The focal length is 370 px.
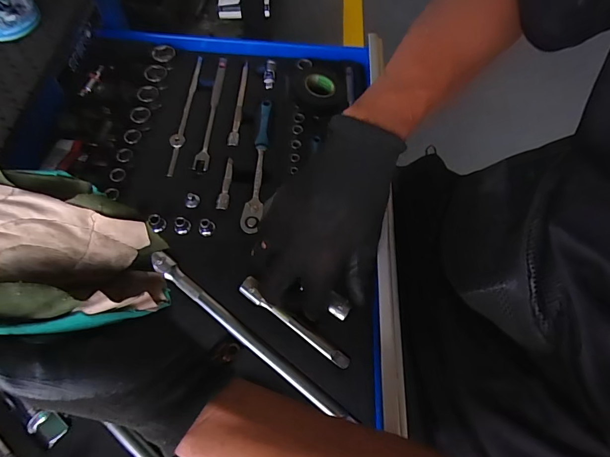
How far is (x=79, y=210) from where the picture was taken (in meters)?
0.22

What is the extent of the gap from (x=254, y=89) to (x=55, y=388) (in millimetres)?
386

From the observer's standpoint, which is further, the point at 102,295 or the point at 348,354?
the point at 348,354

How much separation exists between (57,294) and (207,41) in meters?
0.39

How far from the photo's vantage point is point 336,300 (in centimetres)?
35.5

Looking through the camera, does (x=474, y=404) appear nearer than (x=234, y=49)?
Yes

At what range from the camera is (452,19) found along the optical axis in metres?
0.34

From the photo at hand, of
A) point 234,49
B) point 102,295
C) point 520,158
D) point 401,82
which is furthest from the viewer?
point 234,49

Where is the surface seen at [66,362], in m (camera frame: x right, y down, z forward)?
(-0.132, 0.075, 0.204)

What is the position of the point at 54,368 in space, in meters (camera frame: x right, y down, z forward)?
(-0.136, 0.076, 0.199)

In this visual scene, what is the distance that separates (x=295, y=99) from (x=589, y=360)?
379mm

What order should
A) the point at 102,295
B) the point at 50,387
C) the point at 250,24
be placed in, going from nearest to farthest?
the point at 50,387
the point at 102,295
the point at 250,24

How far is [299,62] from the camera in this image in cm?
48.6

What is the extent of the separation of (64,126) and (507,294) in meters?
0.51

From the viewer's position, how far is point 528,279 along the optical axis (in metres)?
0.31

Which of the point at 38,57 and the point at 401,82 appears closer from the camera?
the point at 401,82

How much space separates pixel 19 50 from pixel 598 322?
1.798ft

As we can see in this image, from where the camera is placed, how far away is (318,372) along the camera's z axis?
0.33 metres

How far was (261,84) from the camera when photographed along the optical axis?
478mm

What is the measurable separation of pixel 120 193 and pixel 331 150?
0.23 m

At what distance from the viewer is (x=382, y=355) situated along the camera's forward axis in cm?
31.4

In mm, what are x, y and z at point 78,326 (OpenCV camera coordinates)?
(-136, 59, 220)

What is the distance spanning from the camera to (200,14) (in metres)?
1.51
